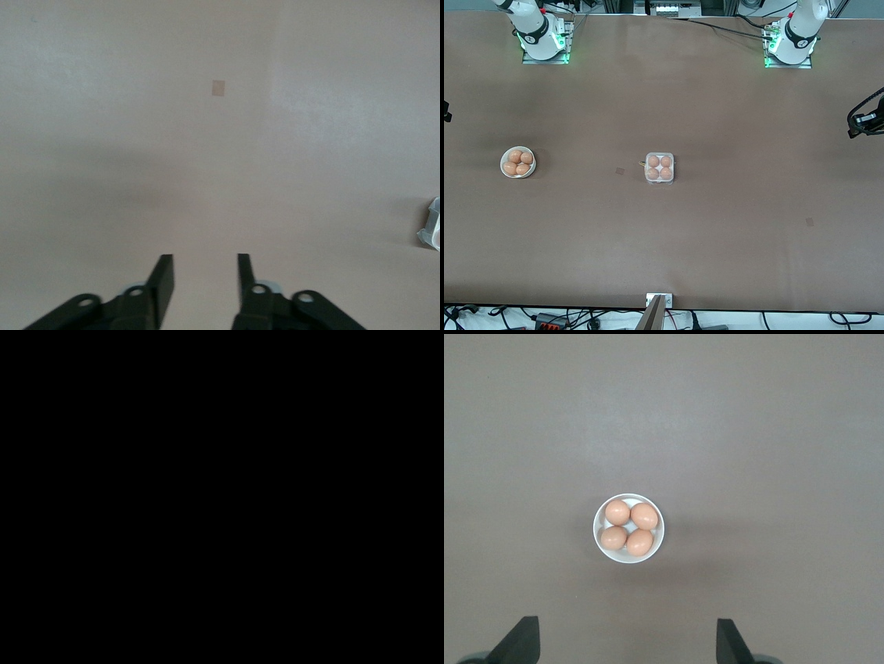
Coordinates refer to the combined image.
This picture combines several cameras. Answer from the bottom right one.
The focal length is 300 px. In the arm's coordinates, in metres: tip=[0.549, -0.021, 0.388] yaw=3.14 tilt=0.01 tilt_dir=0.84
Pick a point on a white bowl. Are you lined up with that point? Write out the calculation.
White bowl: pixel (598, 532)
Going straight down, the gripper lands at: (642, 526)
Error right in the image ≈ -0.078 m
Error up in the image ≈ -0.010 m
Image right, in the arm's axes = (cos(yaw), sin(yaw)) = (cos(3.14), sin(3.14)) = (-1.000, 0.002)
Image up, in the arm's axes = (-sin(yaw), cos(yaw)) = (-0.002, -1.000)
Move = error right × image right + error up × image up = -0.078 × (-1.000, 0.002) + (-0.010) × (-0.002, -1.000) = (0.078, 0.010) m
New position = tip + move = (0.549, -0.021) + (0.078, 0.010) = (0.627, -0.011) m
Length of the move = √(0.078² + 0.010²) = 0.079 m
Lined up (within 0.02 m)? 0.079 ≥ 0.02, so no
